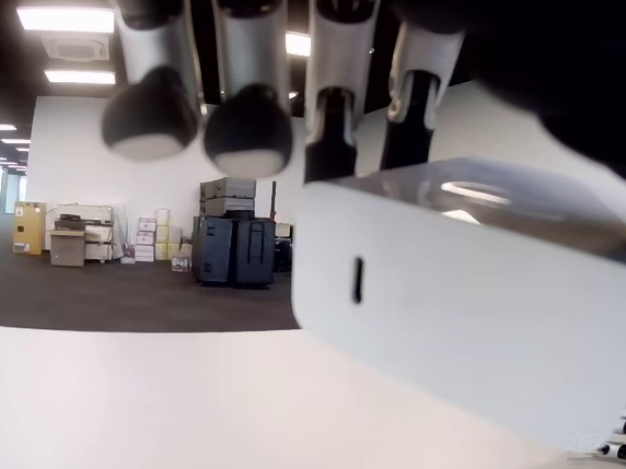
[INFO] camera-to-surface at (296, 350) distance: 22.6 inches
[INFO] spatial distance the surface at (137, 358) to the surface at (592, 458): 18.7 inches
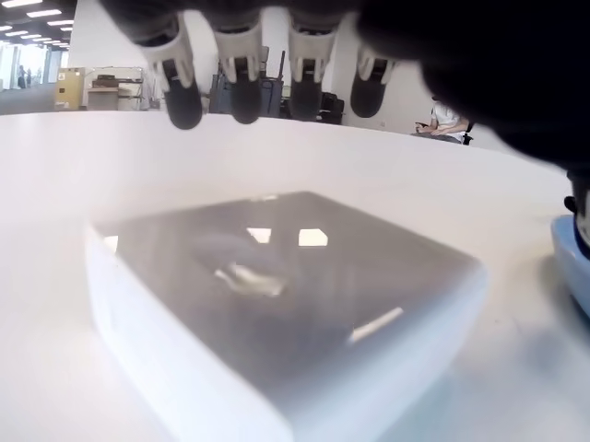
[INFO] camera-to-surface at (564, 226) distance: 5.3 inches
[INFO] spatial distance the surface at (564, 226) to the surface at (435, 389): 4.4 inches
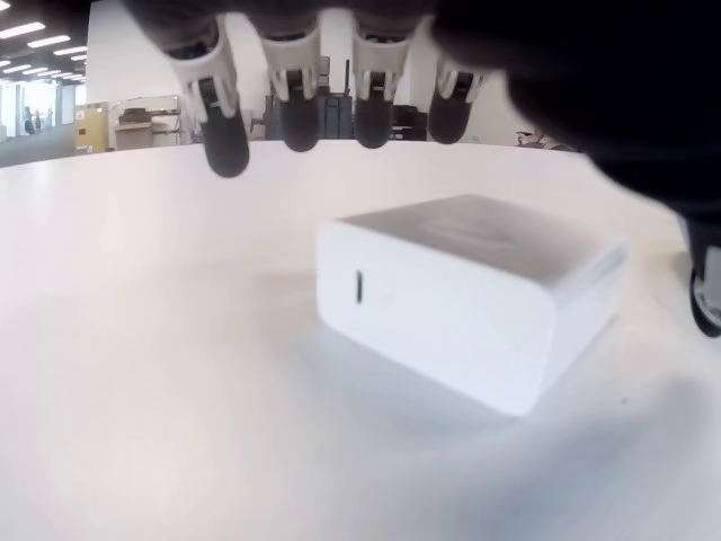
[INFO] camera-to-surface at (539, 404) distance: 3.5 inches
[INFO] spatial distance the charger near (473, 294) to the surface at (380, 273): 0.9 inches
